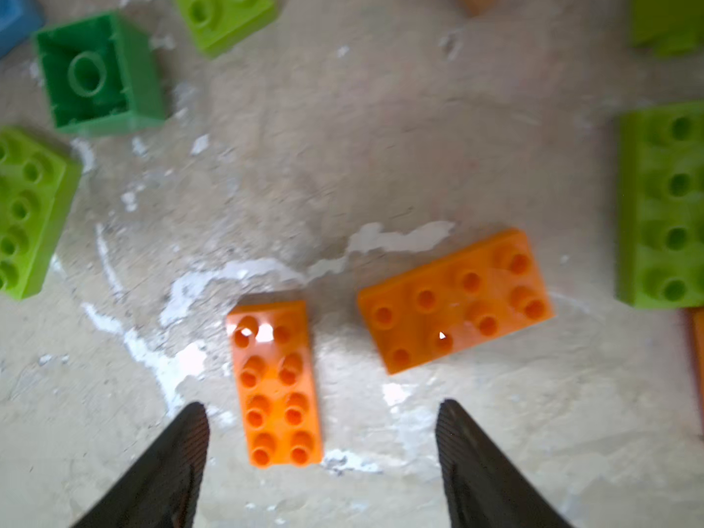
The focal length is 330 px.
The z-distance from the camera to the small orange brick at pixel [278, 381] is 13.1 centimetres.
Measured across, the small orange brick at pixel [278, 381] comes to 3.1 centimetres.
